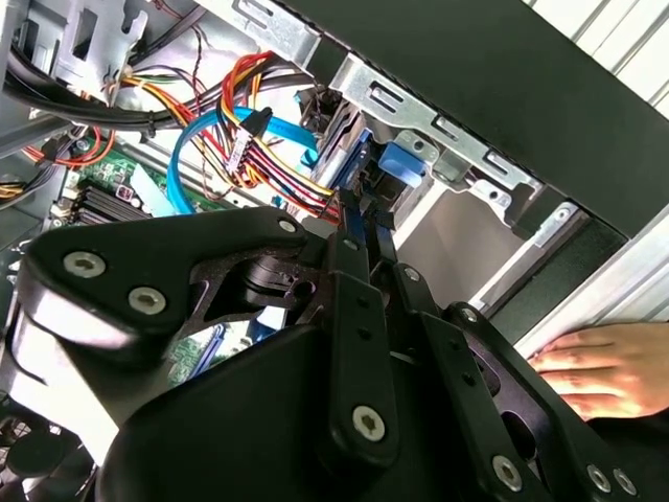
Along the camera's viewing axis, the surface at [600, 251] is 155 millimetres out.
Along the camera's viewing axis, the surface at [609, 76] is 127 millimetres out.
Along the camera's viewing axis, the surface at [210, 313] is 106 millimetres out.
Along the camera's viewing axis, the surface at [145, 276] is 73 millimetres out.
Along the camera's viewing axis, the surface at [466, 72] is 127 millimetres out.
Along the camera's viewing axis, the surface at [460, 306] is 124 millimetres out.
